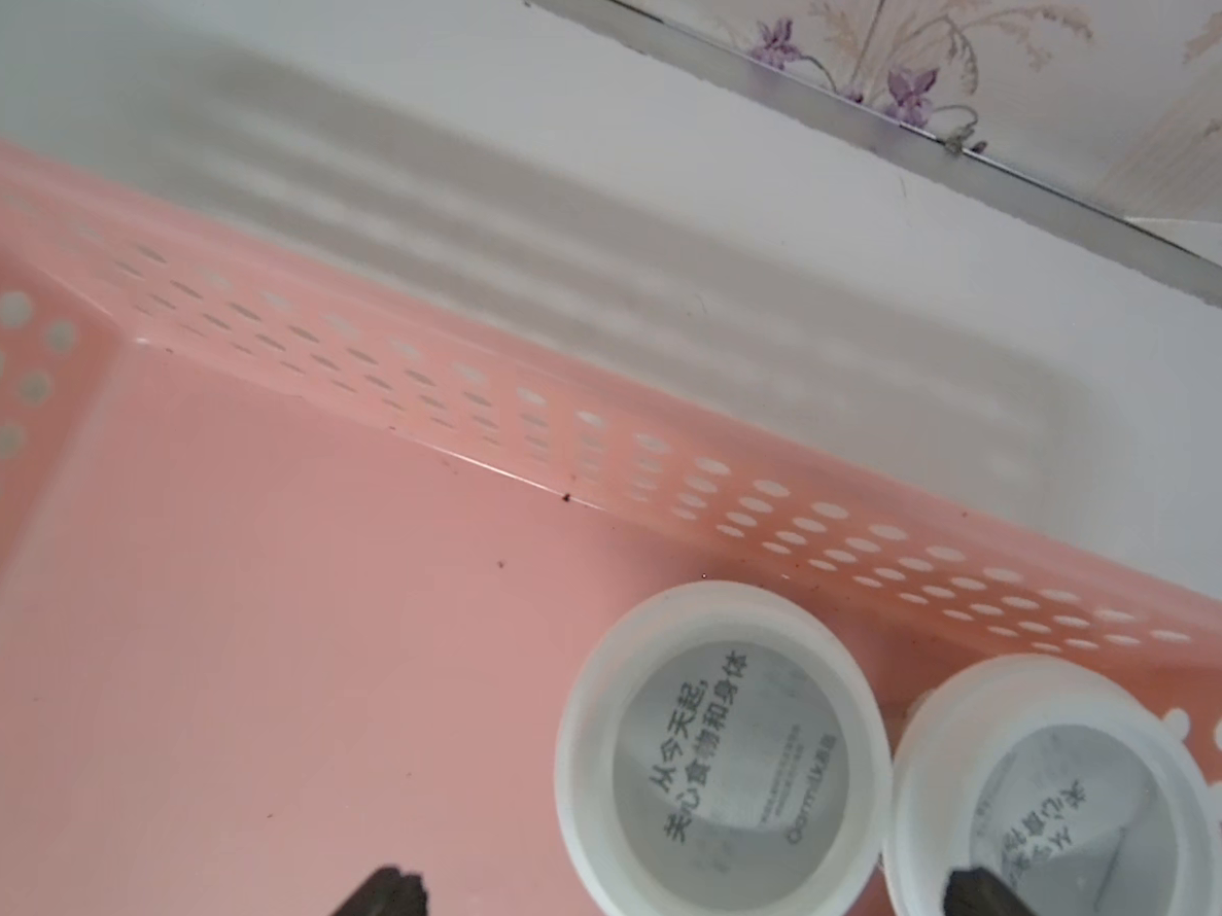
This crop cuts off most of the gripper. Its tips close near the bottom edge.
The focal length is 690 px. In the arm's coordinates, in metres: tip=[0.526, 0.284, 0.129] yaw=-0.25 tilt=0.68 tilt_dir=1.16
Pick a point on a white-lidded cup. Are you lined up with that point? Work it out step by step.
White-lidded cup: at (722, 750)
Spot straight below the gripper: (641, 839)
Error right in the image ≈ 0.017 m
Error up in the image ≈ 0.015 m
Image right, in the arm's axes = (cos(yaw), sin(yaw)) = (cos(-0.25), sin(-0.25)) = (0.969, -0.247)
Image up, in the arm's axes = (-sin(yaw), cos(yaw)) = (0.247, 0.969)
Move = error right × image right + error up × image up = 0.017 × (0.969, -0.247) + 0.015 × (0.247, 0.969) = (0.020, 0.010) m
Target = tip + move = (0.526, 0.284) + (0.020, 0.010) = (0.546, 0.294) m
Distance to move = √(0.020² + 0.010²) = 0.022 m
Lined up (within 0.02 m)? 0.022 ≥ 0.02, so no
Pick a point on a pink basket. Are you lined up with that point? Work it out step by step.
Pink basket: at (166, 660)
Spot straight below the gripper: (641, 839)
Error right in the image ≈ -0.131 m
Error up in the image ≈ 0.032 m
Image right, in the arm's axes = (cos(yaw), sin(yaw)) = (cos(-0.25), sin(-0.25)) = (0.969, -0.247)
Image up, in the arm's axes = (-sin(yaw), cos(yaw)) = (0.247, 0.969)
Move = error right × image right + error up × image up = -0.131 × (0.969, -0.247) + 0.032 × (0.247, 0.969) = (-0.119, 0.063) m
Target = tip + move = (0.526, 0.284) + (-0.119, 0.063) = (0.407, 0.347) m
Distance to move = √((-0.119)² + 0.063²) = 0.135 m
Lined up (within 0.02 m)? 0.135 ≥ 0.02, so no
